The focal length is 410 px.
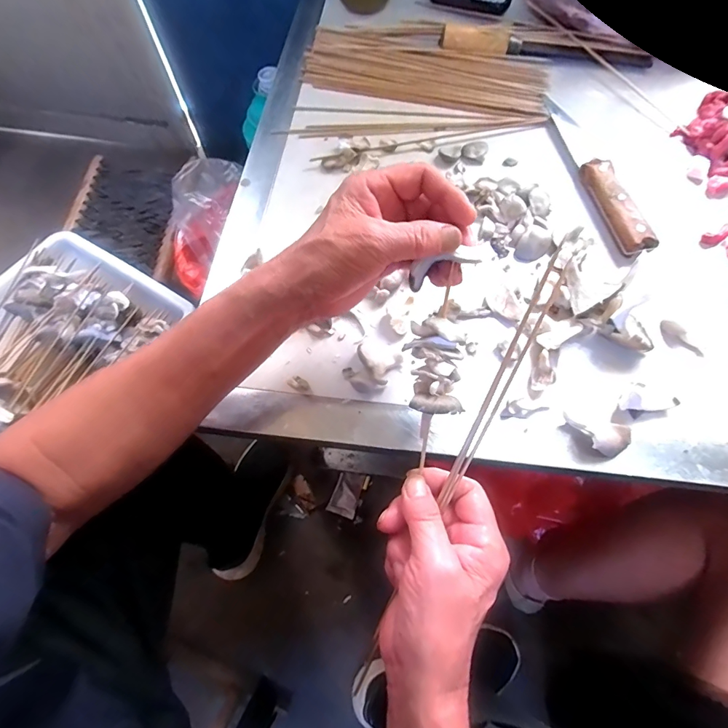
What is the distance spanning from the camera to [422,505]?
0.869 ft

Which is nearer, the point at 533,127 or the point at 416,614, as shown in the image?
the point at 416,614

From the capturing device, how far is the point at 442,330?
10.52 inches

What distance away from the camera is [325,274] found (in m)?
0.257

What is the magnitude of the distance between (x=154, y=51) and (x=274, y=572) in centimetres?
117.7

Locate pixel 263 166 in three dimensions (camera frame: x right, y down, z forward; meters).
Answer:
(-0.112, -0.221, 0.455)

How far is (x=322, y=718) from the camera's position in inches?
25.48

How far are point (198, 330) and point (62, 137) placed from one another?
1307mm

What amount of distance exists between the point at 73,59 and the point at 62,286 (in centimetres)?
89.2

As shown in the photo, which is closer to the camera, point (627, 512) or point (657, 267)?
point (657, 267)

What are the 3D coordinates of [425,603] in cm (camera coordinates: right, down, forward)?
(3.4, 13.4, 22.8)

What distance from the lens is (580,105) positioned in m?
0.483

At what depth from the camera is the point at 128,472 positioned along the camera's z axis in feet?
0.925

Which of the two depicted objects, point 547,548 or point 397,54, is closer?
point 397,54

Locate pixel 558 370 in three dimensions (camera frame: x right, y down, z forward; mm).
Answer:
(169, 5, 355)

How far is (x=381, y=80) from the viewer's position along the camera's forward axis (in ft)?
1.641

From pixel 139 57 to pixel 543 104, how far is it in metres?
0.994

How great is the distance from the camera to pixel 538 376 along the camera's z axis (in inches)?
13.55

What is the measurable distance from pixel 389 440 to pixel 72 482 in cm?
21.8

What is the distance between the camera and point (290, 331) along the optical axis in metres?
0.289

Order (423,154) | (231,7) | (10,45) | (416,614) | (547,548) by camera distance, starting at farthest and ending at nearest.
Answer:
(10,45) → (231,7) → (547,548) → (423,154) → (416,614)

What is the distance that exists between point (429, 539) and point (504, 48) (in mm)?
576

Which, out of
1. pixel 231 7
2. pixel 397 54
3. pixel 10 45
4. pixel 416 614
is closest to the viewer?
pixel 416 614
